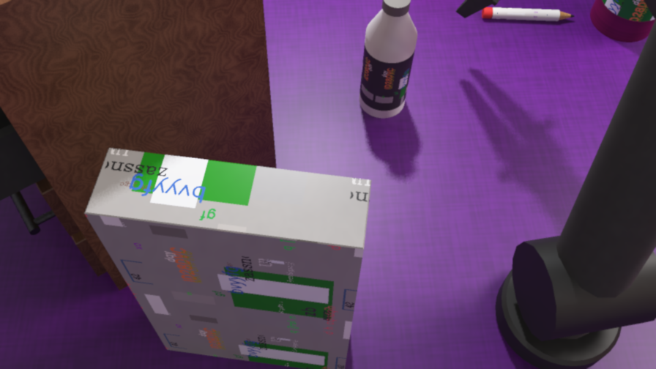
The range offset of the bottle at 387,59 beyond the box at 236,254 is 29.5 centimetres.
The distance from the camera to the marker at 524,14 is 92.5 centimetres.
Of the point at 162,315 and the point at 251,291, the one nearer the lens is the point at 251,291.
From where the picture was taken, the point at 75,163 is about 52.2 centimetres away.
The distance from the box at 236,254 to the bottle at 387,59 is 37.4 centimetres.
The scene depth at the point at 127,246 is 46.5 centimetres.
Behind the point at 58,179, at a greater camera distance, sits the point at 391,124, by 31.3 centimetres.
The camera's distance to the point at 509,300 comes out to 67.8 centimetres.
